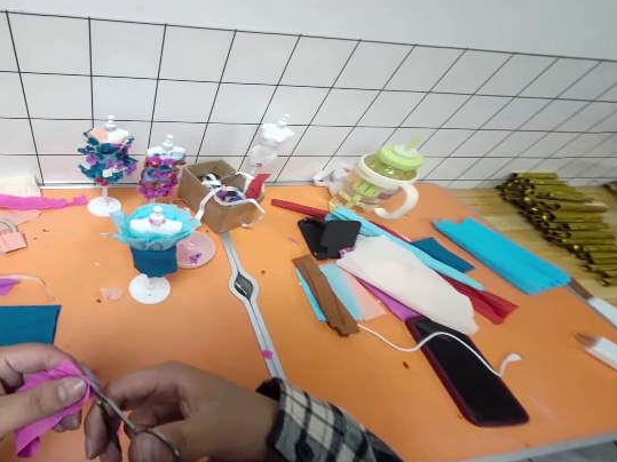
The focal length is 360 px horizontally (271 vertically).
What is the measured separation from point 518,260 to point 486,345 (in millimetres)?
258

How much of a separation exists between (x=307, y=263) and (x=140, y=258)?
1.116 feet

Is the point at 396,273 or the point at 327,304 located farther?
the point at 396,273

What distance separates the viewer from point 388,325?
668 mm

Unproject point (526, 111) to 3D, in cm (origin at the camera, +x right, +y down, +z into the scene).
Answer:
(42.4, -33.4, 89.4)

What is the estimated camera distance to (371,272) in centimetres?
70.2

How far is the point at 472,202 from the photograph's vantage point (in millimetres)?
1077

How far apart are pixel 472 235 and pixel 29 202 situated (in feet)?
2.94

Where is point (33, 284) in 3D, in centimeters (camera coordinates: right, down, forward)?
(-39.2, 11.7, 45.2)

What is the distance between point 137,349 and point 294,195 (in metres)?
0.50

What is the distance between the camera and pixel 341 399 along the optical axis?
554 mm

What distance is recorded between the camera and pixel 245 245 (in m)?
0.68

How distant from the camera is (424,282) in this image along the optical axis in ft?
2.36

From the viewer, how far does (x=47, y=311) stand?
17.27 inches

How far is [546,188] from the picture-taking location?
44.59 inches

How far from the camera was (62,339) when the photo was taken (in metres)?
0.43

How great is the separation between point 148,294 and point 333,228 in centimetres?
34.6

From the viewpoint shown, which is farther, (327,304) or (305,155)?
(305,155)

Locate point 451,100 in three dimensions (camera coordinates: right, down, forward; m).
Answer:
(0.261, -0.335, 0.777)

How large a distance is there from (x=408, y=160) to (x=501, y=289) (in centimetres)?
35.0
